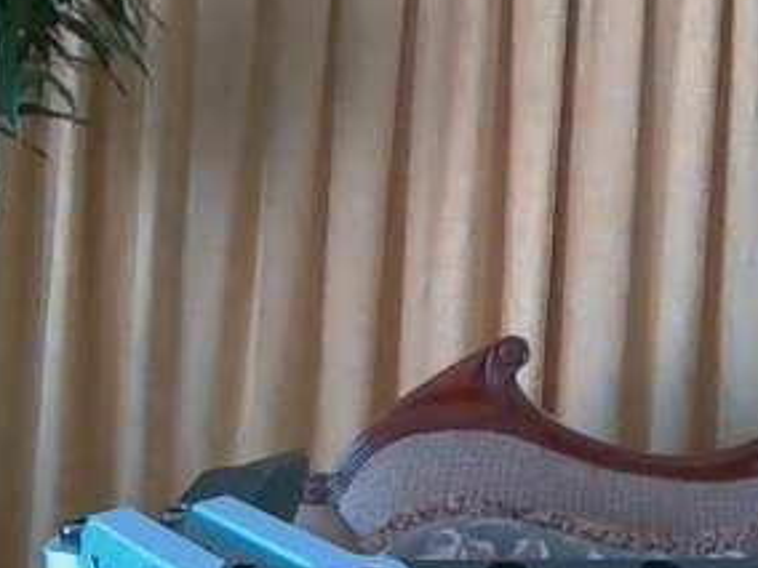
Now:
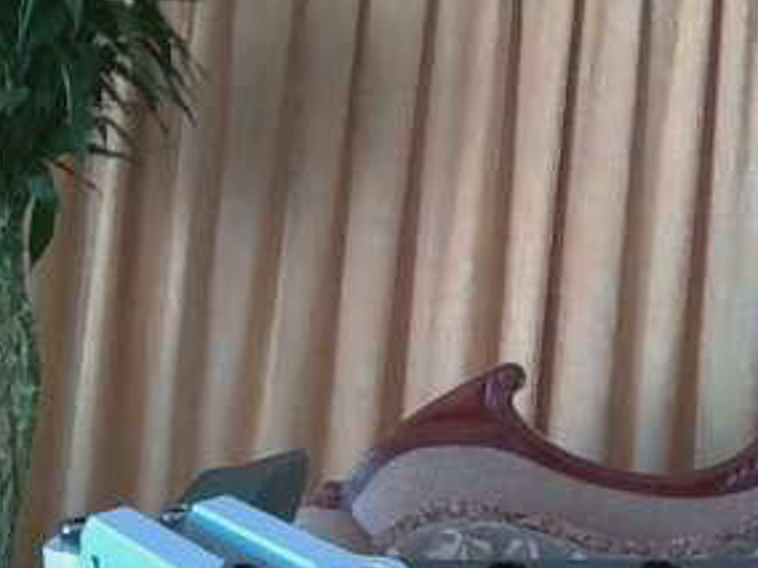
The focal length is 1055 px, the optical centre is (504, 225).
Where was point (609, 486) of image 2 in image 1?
[625, 471]
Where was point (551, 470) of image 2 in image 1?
[559, 455]
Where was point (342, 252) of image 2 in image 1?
[326, 217]
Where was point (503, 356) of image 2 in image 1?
[505, 327]
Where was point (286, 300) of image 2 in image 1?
[266, 272]
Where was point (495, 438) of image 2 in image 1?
[496, 420]
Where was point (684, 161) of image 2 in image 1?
[699, 106]
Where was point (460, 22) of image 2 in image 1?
out of view
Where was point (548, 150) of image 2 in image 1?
[548, 99]
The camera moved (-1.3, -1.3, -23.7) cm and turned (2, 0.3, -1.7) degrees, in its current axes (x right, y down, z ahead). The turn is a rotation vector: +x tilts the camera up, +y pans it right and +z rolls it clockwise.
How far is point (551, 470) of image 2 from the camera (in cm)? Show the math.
Match in image 1: (559, 455)
Lens distortion: small
With the camera's turn undone = (559, 455) rotated by (-2, -0.3, 1.7) degrees = (546, 495)
Shift in y = 495 - 470 = 25 px
Pixels from centre = 495 - 225 = 270 px
Depth = (focal length * move down - pixels from centre * move ahead) / shift = (1055 * (-1.3) - 270 * (-23.7)) / 25 = (-1371.5 - (-6399)) / 25 = 5027.5 / 25 = 201.1 cm
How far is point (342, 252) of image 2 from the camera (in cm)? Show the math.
Match in image 1: (326, 217)
Lens distortion: small
With the camera's turn undone = (326, 217) rotated by (-2, -0.3, 1.7) degrees = (320, 248)
Shift in x = 320 - 342 = -22 px
Pixels from centre = 320 - 504 = -184 px
Depth = (focal length * move right - pixels from centre * move ahead) / shift = (1055 * (-1.3) - (-184) * (-23.7)) / (-22) = (-1371.5 - 4360.8) / (-22) = -5732.3 / (-22) = 260.6 cm
